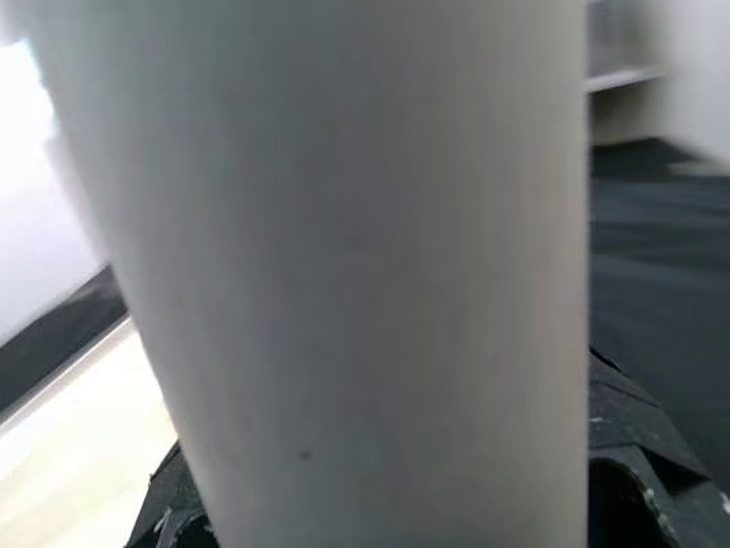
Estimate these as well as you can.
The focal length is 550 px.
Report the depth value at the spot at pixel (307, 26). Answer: Depth: 4.3 cm.
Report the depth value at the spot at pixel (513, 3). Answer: Depth: 4.7 cm.
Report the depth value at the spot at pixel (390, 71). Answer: Depth: 4.5 cm.
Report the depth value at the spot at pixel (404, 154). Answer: Depth: 4.8 cm.
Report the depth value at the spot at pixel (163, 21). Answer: Depth: 4.3 cm.
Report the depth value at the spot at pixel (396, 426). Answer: Depth: 5.7 cm.
